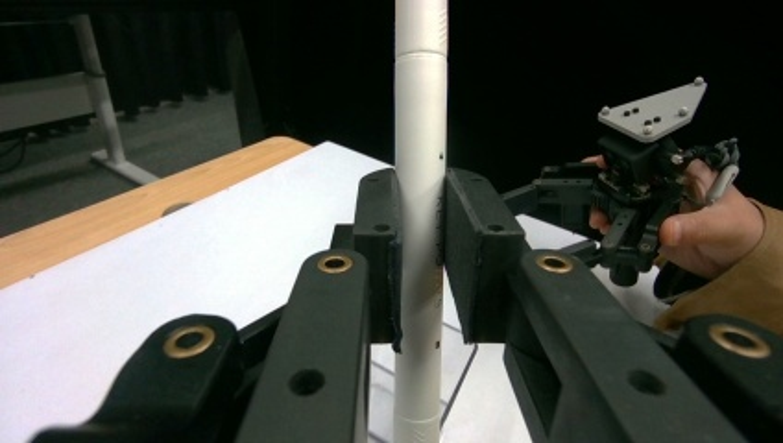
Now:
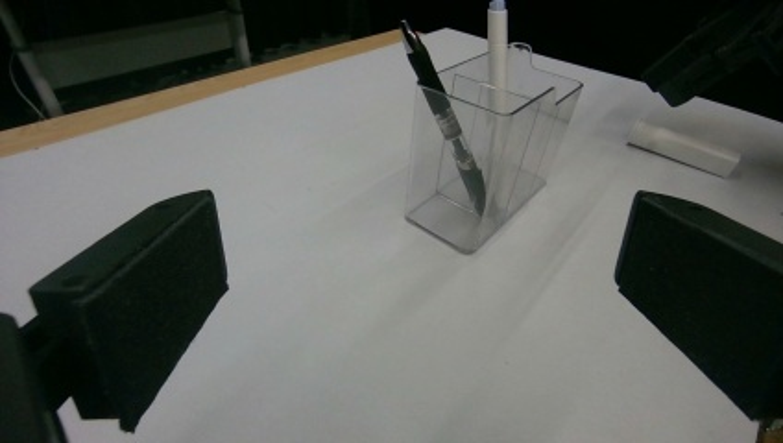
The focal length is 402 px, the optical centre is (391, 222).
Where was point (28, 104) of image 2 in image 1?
out of view
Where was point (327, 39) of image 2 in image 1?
[215, 96]
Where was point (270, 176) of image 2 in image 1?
out of view
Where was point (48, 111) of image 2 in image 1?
out of view
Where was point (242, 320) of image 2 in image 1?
out of view
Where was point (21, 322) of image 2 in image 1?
out of view
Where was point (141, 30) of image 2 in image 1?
out of view
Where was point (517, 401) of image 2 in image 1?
out of view
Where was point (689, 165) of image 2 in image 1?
hidden
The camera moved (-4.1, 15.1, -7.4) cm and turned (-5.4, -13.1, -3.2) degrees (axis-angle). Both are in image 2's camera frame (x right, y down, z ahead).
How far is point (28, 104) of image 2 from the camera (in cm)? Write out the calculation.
Match in image 1: out of view, so can't triangulate
Depth ≈ 138.7 cm
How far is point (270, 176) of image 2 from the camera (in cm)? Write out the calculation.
Match in image 1: out of view, so can't triangulate
Depth ≈ 33.1 cm
